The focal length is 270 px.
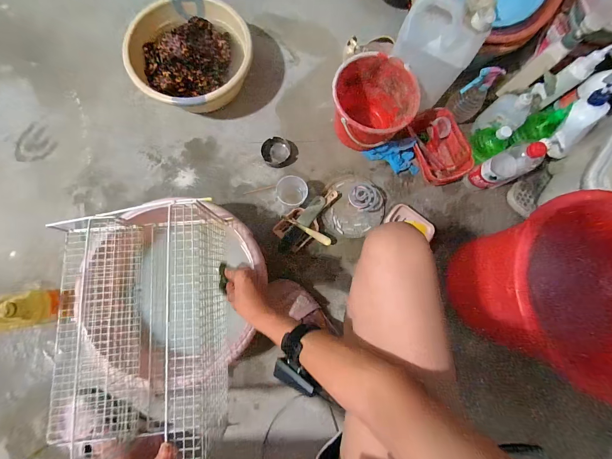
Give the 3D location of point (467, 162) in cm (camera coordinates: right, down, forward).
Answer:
(45.0, -18.7, 75.0)

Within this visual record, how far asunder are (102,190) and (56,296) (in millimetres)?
292

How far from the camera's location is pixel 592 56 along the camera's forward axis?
652mm

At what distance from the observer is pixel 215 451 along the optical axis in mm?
614

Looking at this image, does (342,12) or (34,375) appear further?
(342,12)

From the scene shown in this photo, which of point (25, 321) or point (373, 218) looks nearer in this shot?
point (25, 321)

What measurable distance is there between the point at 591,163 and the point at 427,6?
1.601 feet

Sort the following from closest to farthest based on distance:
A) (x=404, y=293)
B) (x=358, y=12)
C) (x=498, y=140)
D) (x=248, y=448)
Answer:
(x=404, y=293)
(x=248, y=448)
(x=498, y=140)
(x=358, y=12)

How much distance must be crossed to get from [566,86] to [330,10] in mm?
686

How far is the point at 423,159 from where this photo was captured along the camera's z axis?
751 mm

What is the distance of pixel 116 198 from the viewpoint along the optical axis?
0.699 metres

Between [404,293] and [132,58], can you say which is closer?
[404,293]

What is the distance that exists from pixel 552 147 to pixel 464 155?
7.62 inches

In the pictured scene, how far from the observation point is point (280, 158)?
750 mm

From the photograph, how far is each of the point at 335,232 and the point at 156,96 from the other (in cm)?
55.3

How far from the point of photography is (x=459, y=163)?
762 millimetres

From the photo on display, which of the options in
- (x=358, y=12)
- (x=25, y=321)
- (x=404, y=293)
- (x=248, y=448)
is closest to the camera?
(x=404, y=293)

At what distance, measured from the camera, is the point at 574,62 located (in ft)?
2.251

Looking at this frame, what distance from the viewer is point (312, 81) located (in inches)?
30.93

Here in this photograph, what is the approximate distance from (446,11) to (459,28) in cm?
4.4

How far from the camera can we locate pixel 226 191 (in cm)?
70.6

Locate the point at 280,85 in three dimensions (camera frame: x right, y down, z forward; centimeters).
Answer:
(-7.6, -42.3, 79.0)

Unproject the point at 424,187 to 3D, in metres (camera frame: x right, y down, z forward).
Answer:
(0.335, -0.118, 0.763)
